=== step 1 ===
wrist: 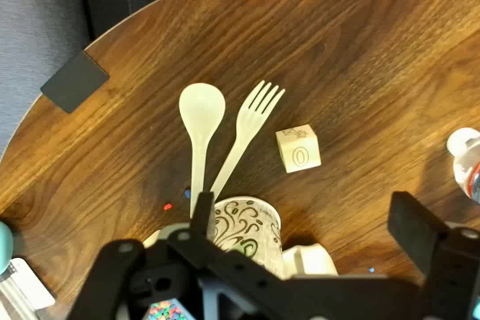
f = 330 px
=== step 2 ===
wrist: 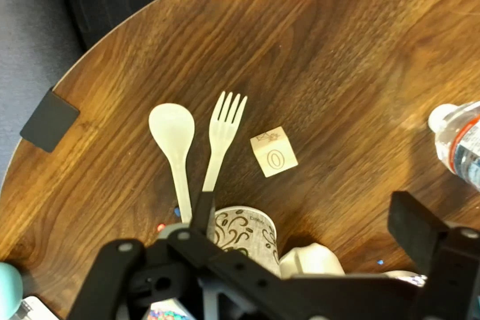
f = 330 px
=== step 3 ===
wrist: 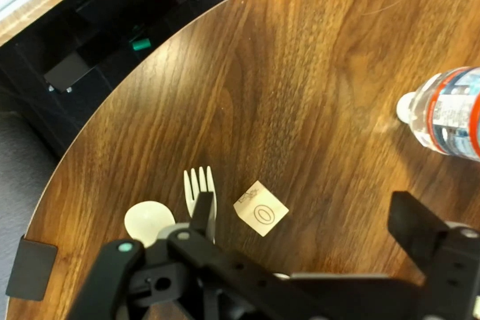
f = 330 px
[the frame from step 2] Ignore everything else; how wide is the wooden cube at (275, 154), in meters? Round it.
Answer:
Best guess: 0.03 m.
